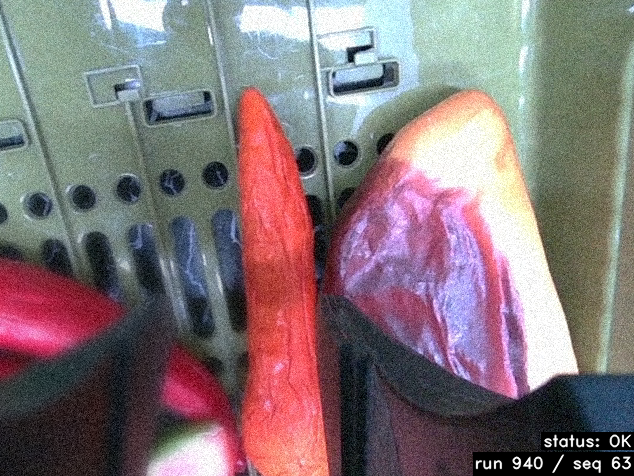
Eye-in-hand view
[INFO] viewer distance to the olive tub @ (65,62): 15.6 cm
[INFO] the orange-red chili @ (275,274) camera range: 16.8 cm
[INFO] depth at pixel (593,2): 15.6 cm
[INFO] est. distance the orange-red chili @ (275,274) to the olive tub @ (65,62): 9.6 cm
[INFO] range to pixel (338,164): 18.7 cm
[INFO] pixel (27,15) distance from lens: 15.0 cm
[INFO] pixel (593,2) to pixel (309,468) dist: 17.3 cm
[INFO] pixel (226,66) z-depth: 16.6 cm
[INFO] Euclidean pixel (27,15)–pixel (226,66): 6.2 cm
